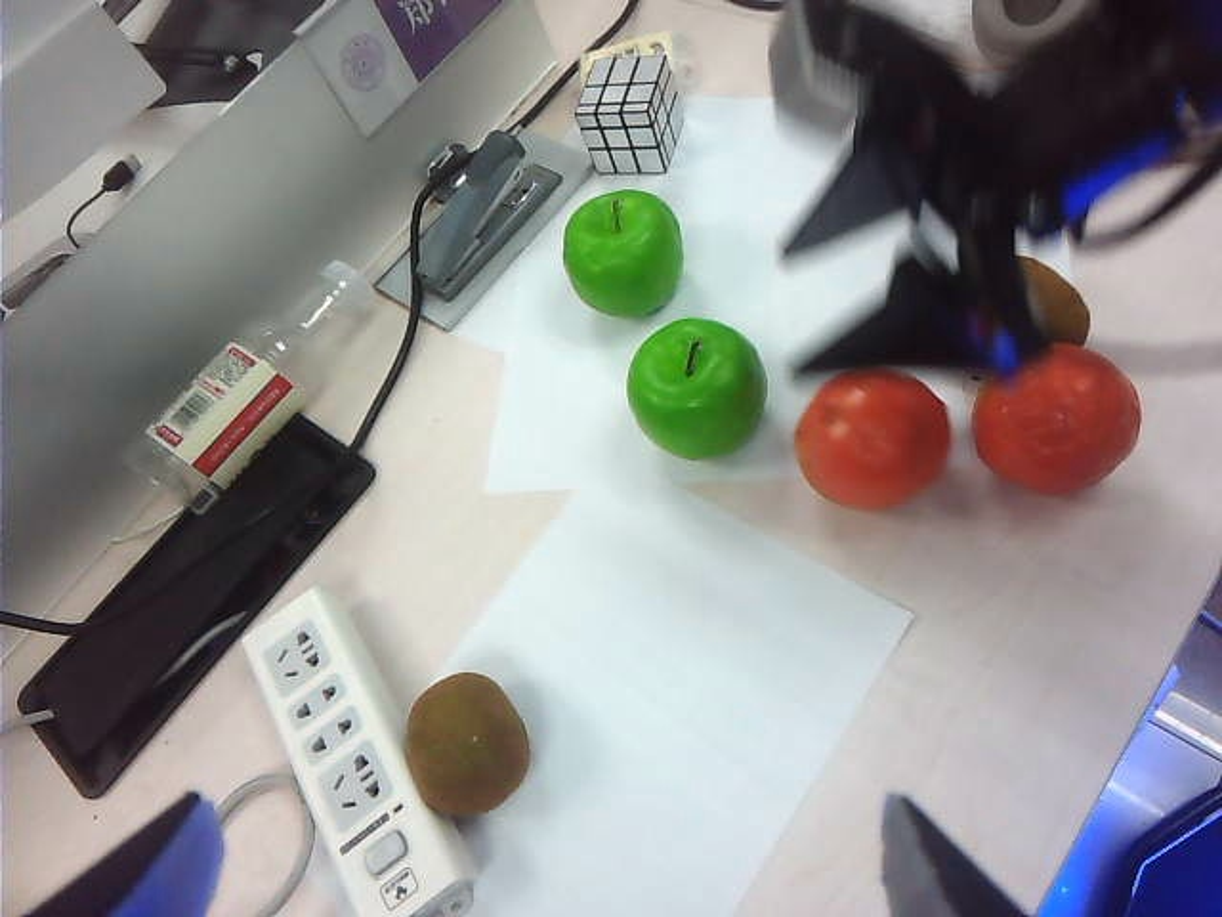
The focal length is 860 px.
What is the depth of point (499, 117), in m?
0.725
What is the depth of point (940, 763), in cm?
42.0
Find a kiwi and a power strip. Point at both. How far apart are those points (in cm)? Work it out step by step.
Kiwi: pixel (468, 746), depth: about 43.3 cm
Power strip: pixel (401, 858), depth: about 43.2 cm
Gap across the image: about 6.4 cm
Depth gap = 43.3 - 43.2 = 0.1 cm
Distance = sqrt(gap across the image^2 + depth gap^2) = sqrt(6.4^2 + 0.1^2) = 6.4 cm
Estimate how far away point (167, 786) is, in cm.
52.5
